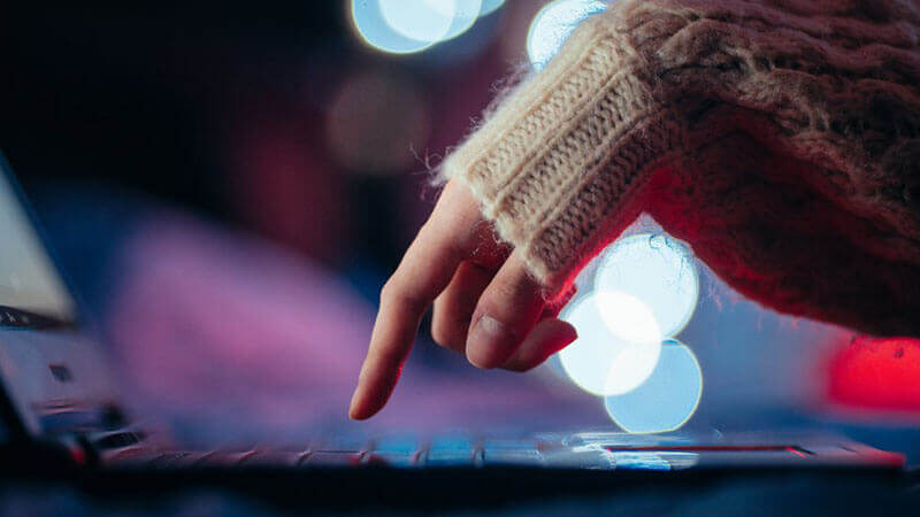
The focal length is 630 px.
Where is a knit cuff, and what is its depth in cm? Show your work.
Position in the image: (568, 153)
Edges: (520, 254), (626, 36)
Apparent span = √((626 - 520)² + (254 - 36)²) = 242 px
Actual span ≈ 8.2 cm
Distance from the camera = focal length · actual span / apparent span = 630 · 8.2 / 242 = 21.3 cm
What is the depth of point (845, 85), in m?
0.22
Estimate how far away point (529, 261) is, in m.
0.21
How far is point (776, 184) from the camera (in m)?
0.25
